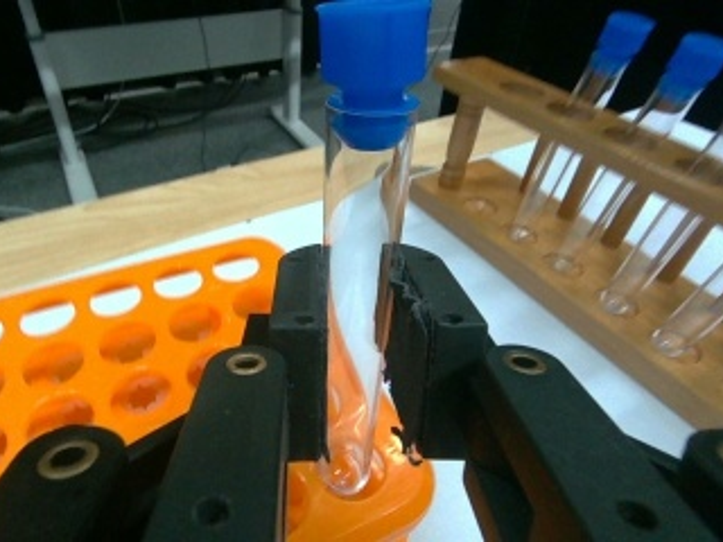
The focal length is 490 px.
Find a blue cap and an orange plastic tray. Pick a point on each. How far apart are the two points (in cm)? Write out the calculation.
Blue cap: pixel (699, 57), depth ≈ 16.9 cm
Orange plastic tray: pixel (84, 351), depth ≈ 15.5 cm
Gap across the image ≈ 23.0 cm
Depth gap = 16.9 − 15.5 = 1.4 cm
Distance = √(gap across the image² + depth gap²) = √(23.0² + 1.4²) = 23.0 cm
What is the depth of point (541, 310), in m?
0.245
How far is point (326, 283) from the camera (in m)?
0.079
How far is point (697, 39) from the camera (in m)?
0.172
